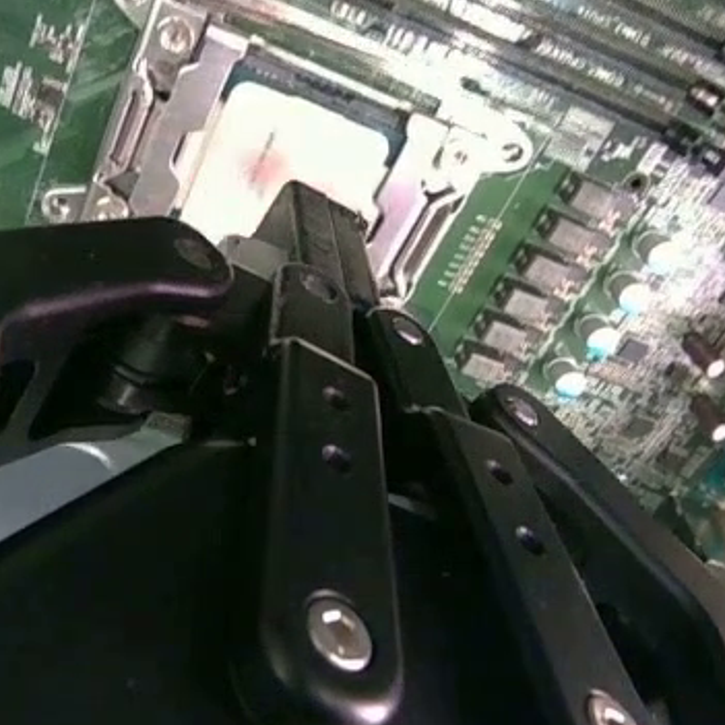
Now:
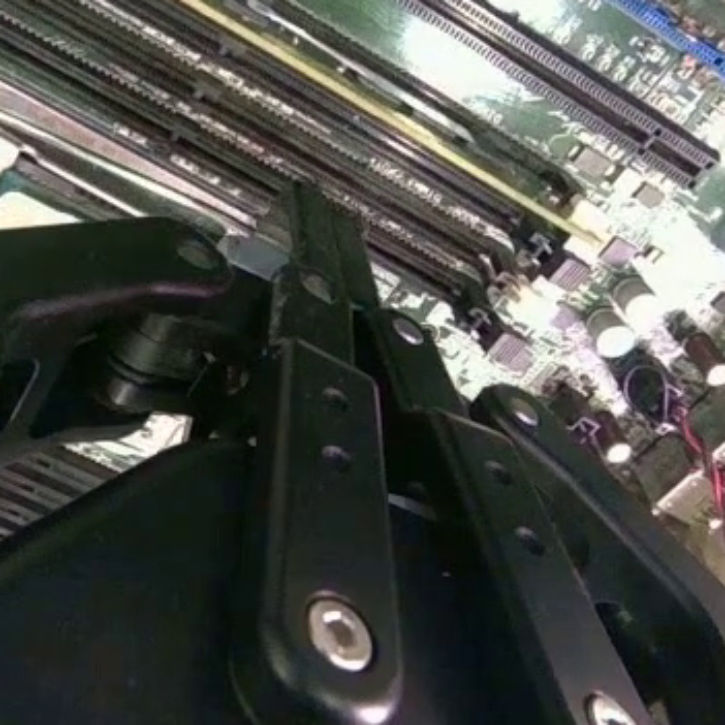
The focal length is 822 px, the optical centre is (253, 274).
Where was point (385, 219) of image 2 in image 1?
[595, 68]
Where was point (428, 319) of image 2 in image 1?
[638, 168]
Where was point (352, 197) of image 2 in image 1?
[561, 50]
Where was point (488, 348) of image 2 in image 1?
[717, 174]
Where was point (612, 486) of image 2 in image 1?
on the gripper
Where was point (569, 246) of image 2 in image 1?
out of view
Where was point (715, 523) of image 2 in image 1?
out of view
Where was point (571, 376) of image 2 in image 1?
out of view
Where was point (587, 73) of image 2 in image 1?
out of view
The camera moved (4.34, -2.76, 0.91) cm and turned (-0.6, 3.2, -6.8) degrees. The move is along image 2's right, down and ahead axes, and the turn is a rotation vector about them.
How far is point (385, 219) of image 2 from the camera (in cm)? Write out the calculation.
In image 1: (595, 68)
Lens distortion: small
With the camera's turn undone = (595, 68) rotated by (0.6, -3.2, 6.8) degrees = (565, 102)
Shift in x = 565 − 385 = 180 px
Pixels from centre = 565 − 253 = 312 px
Depth = (focal length × move right − pixels from centre × move ahead) / shift = (822 × 4.34 − 312 × 0.91) / 180 = (3567.48 − 283.92) / 180 = 3283.56 / 180 = 18.2 cm
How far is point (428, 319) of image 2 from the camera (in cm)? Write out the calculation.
In image 1: (638, 168)
Lens distortion: small
With the camera's turn undone = (638, 168) rotated by (0.6, -3.2, 6.8) degrees = (594, 205)
Shift in x = 594 − 428 = 166 px
Pixels from centre = 594 − 253 = 341 px
Depth = (focal length × move right − pixels from centre × move ahead) / shift = (822 × 4.34 − 341 × 0.91) / 166 = (3567.48 − 310.31) / 166 = 3257.17 / 166 = 19.6 cm
